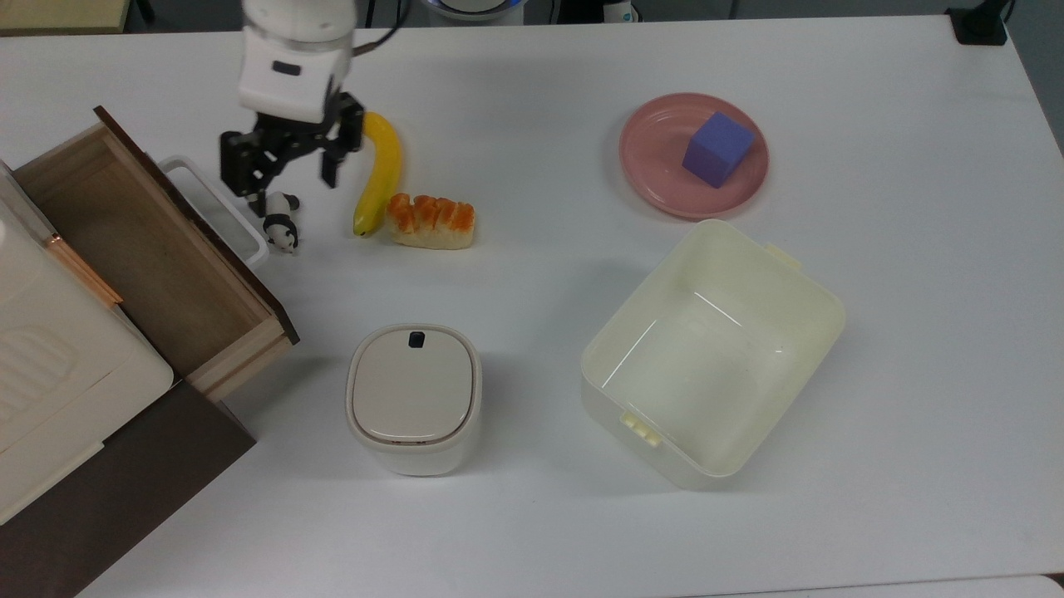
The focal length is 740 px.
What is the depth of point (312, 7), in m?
0.558
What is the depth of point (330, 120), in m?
0.665
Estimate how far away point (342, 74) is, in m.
0.617
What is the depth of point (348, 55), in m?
0.620
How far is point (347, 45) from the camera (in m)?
0.607
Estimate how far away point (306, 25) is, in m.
0.566
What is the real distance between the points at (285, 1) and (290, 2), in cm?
0.4
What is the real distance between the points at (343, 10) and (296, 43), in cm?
4.5
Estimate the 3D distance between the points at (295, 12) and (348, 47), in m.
0.061
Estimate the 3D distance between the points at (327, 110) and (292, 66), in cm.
8.0
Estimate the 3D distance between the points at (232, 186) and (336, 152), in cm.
11.0
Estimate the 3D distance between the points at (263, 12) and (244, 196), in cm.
21.0
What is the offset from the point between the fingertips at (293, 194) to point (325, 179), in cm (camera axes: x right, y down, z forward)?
2.8, -1.9, 2.1
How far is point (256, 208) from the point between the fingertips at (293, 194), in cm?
4.8
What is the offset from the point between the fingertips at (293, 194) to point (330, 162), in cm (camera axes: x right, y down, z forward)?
4.0, -3.3, -0.3
